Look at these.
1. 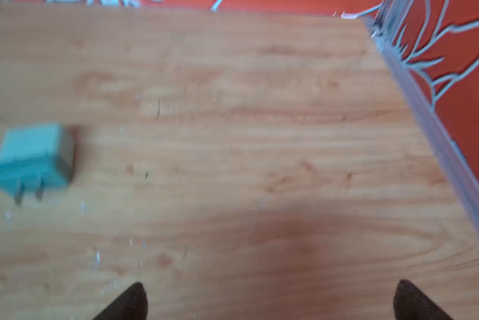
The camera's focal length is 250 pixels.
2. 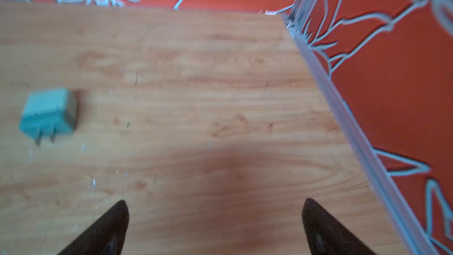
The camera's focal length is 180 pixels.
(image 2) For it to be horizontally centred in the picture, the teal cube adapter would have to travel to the right.
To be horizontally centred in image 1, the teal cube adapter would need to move right.
